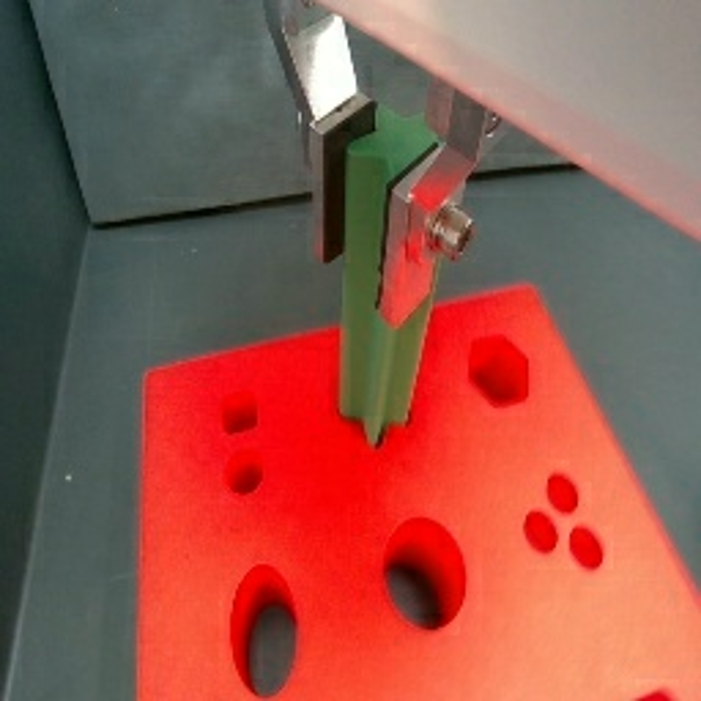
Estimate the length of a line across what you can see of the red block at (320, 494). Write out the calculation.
Physical size ≈ 23.9 cm
Opposite edges: (143, 494), (642, 494)
Size in pixels = 642 - 143 = 499 px
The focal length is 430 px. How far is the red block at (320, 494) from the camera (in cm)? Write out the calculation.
Distance from the camera = focal length × physical size / size in pixels = 430 × 23.9 / 499 = 20.6 cm
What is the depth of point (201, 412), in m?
0.22
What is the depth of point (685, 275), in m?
0.35
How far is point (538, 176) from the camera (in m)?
0.41
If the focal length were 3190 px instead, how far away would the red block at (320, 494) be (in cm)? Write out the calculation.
Distance from the camera = focal length × physical size / size in pixels = 3190 × 23.9 / 499 = 152.8 cm
